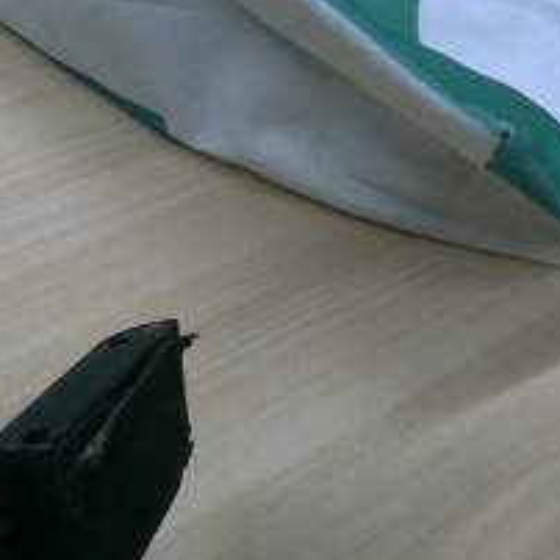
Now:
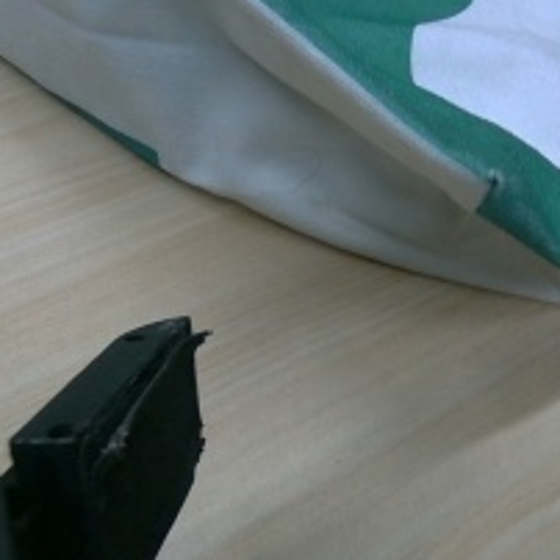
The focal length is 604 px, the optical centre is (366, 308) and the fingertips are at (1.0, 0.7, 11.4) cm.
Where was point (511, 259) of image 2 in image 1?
[519, 221]
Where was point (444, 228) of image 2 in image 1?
[453, 191]
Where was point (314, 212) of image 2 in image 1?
[322, 176]
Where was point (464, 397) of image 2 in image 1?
[471, 357]
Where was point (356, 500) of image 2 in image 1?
[366, 455]
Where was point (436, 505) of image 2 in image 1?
[445, 461]
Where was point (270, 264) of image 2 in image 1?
[279, 229]
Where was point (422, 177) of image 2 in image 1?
[431, 135]
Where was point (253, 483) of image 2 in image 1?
[265, 441]
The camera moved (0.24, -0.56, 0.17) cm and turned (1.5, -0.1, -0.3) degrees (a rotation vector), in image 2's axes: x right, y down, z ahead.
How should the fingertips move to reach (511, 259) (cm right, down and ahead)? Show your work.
In image 1: (519, 221)
Lens distortion: small
Corrected for the turn = (519, 221) rotated by (-1.5, 0.1, 0.3) degrees = (520, 238)
Disparity in y = 238 - 259 = -21 px
Pixels from centre = 238 - 308 = -70 px
Depth = (focal length * move down - pixels from centre * move ahead) / disparity = (604 * (-0.56) - (-70) * 0.17) / (-21) = (-338.24 - (-11.9)) / (-21) = -326.34 / (-21) = 15.5 cm
Right of the camera = (x - centre x) * depth / focal length = (511 - 366) * 15.5 / 604 = 3.7 cm
Down from the camera = (y - centre y) * depth / focal length = (259 - 308) * 15.5 / 604 = -1.3 cm
Offset = (right, down, depth) - fingertips = (3.7, -1.3, 15.5) - (1.0, 0.7, 11.4) = (2.7, -2.0, 4.1) cm
Would closing now pinch that exact spot? no
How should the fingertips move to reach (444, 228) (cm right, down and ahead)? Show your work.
In image 1: (453, 191)
Lens distortion: small
Corrected for the turn = (453, 191) rotated by (-1.5, 0.1, 0.3) degrees = (454, 208)
Disparity in y = 208 - 228 = -20 px
Pixels from centre = 208 - 308 = -100 px
Depth = (focal length * move down - pixels from centre * move ahead) / disparity = (604 * (-0.56) - (-100) * 0.17) / (-20) = (-338.24 - (-17)) / (-20) = -321.24 / (-20) = 16.1 cm
Right of the camera = (x - centre x) * depth / focal length = (444 - 366) * 16.1 / 604 = 2.1 cm
Down from the camera = (y - centre y) * depth / focal length = (228 - 308) * 16.1 / 604 = -2.1 cm
Offset = (right, down, depth) - fingertips = (2.1, -2.1, 16.1) - (1.0, 0.7, 11.4) = (1.1, -2.8, 4.7) cm
Would closing now pinch that exact spot? no
